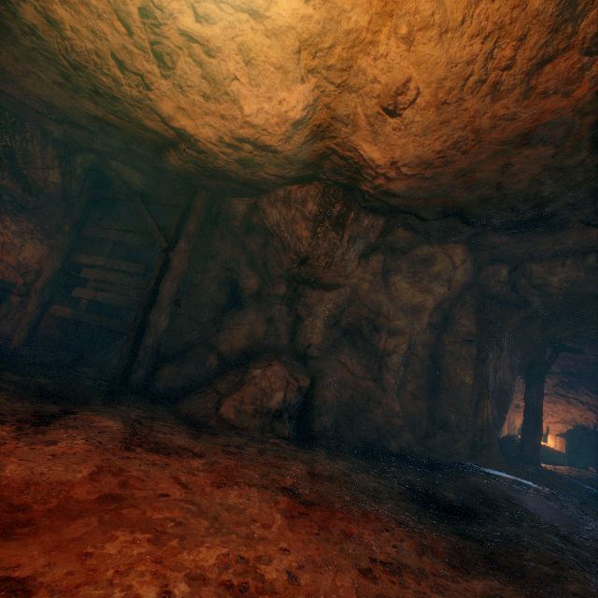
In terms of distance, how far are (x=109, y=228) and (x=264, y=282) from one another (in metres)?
4.01

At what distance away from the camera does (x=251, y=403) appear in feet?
16.5

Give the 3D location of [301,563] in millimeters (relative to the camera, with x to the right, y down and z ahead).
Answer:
(15, 1714, 1935)

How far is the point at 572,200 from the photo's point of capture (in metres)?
5.03

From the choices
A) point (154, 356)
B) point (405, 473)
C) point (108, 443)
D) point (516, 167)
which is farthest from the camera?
point (154, 356)

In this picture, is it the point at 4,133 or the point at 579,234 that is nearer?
the point at 579,234

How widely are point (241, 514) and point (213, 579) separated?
73 cm

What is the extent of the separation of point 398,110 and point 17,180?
970cm

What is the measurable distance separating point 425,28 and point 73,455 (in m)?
5.28

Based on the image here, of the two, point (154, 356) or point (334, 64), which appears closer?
point (334, 64)

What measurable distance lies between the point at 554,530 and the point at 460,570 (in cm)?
262

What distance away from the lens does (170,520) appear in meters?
2.05

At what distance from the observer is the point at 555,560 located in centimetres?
267

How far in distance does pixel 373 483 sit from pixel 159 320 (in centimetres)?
471

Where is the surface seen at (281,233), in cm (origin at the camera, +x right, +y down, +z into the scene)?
(-39, -148, 674)

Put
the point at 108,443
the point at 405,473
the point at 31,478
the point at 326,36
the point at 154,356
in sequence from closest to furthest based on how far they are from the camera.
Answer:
the point at 31,478
the point at 108,443
the point at 326,36
the point at 405,473
the point at 154,356

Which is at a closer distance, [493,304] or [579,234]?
[579,234]

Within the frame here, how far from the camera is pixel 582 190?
4.72 m

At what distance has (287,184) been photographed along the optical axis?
605 cm

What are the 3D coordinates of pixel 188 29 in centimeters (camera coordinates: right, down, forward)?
(-133, -323, 359)

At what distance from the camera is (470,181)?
459 centimetres

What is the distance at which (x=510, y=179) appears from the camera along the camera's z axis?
448cm

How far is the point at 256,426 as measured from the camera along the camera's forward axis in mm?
4926
